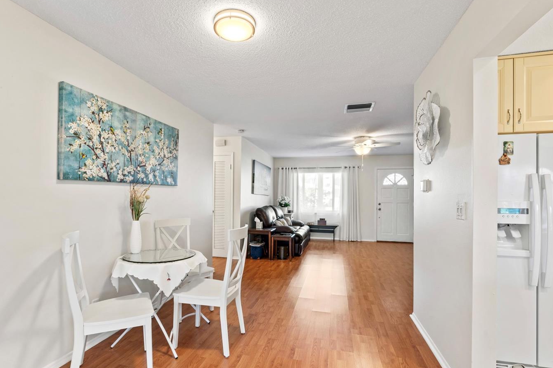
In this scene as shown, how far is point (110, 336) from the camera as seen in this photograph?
2.39 meters

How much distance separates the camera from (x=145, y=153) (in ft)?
9.40

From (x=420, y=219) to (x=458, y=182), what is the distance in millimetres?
890

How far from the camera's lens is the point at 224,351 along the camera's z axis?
2.13m

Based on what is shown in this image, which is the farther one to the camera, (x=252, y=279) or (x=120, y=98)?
(x=252, y=279)

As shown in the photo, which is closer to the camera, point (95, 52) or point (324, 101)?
point (95, 52)

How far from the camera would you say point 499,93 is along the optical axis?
2116mm

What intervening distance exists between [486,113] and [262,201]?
5862 millimetres

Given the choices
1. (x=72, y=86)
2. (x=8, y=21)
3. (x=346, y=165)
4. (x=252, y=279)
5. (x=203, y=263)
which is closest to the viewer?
(x=8, y=21)

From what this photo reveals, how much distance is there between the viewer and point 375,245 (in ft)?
24.2

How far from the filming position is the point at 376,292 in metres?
3.75

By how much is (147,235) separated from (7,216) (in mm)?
1320

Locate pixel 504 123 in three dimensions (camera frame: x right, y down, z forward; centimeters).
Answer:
(158, -42, 208)

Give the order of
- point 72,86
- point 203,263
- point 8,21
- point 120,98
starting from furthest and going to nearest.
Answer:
point 203,263 → point 120,98 → point 72,86 → point 8,21

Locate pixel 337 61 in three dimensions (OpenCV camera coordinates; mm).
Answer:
(513, -1047, 2526)

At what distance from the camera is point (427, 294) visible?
2490 mm

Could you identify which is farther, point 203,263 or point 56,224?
point 203,263

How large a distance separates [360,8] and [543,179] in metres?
1.64

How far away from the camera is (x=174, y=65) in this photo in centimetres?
258

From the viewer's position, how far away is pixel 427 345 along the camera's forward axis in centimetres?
239

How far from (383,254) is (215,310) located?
436 centimetres

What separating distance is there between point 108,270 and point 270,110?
2.72 m

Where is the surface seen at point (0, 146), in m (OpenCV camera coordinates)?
(-1.65, -0.22, 1.64)
